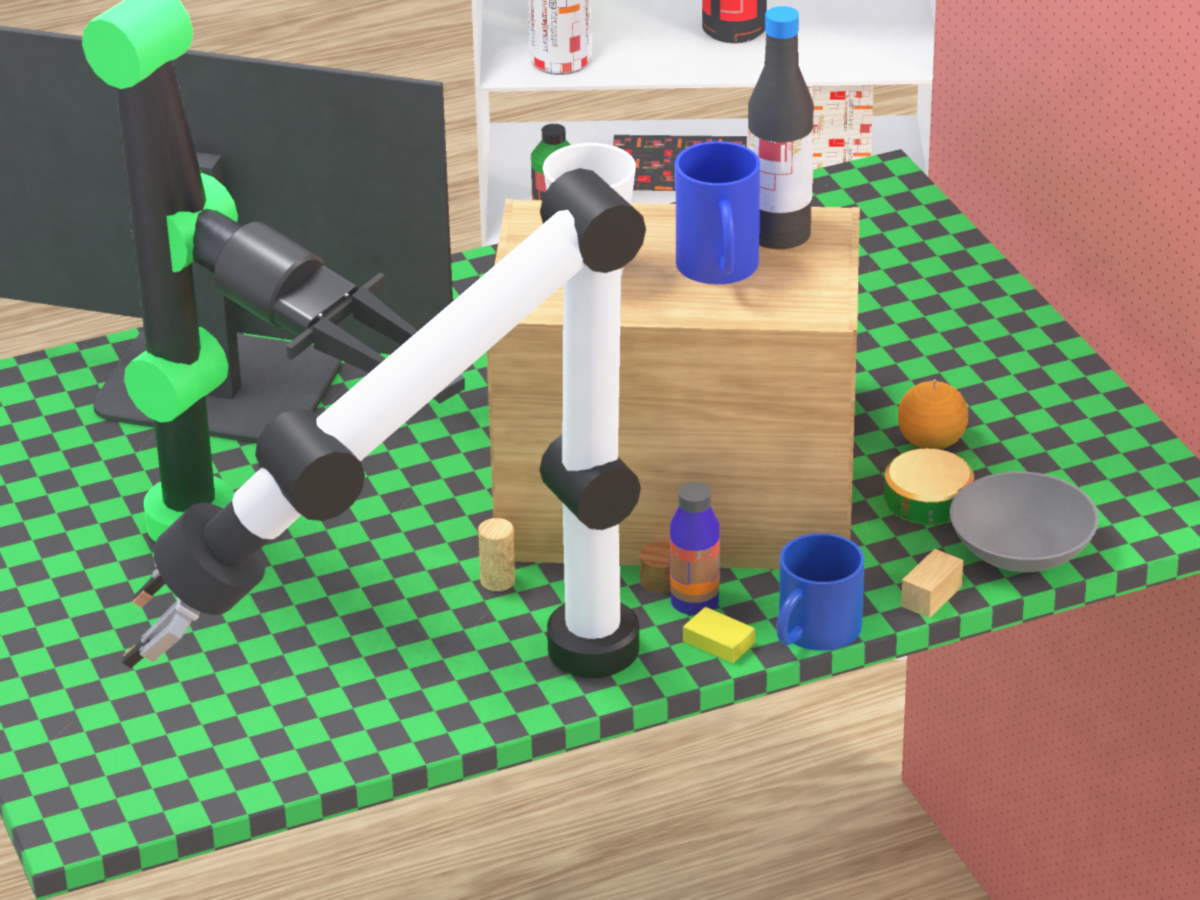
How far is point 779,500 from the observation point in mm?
3333

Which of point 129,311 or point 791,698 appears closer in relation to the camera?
point 129,311

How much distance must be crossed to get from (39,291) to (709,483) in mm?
757

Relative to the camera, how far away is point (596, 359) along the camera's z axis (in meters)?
3.069

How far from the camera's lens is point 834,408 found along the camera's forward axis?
326.8 centimetres

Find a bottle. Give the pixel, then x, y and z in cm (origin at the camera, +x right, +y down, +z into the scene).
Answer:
(782,135), at (16.6, -28.6, 326.2)

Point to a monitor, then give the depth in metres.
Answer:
(279, 170), 3.460 metres

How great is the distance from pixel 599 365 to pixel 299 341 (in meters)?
0.276

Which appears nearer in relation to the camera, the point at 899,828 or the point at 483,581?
the point at 483,581

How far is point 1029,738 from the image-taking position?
4.166 metres

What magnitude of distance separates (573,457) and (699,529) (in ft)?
0.628

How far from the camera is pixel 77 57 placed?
345.0 centimetres

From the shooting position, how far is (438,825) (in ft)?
14.824

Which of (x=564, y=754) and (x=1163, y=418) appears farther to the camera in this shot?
(x=564, y=754)

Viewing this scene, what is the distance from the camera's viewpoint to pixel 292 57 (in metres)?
6.127

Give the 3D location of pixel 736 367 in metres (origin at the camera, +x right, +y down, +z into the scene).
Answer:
(0.124, -0.075, 3.249)

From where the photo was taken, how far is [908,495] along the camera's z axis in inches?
134.53

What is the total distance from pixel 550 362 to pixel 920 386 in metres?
0.440

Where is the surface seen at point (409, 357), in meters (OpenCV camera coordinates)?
(-0.154, -0.075, 2.904)
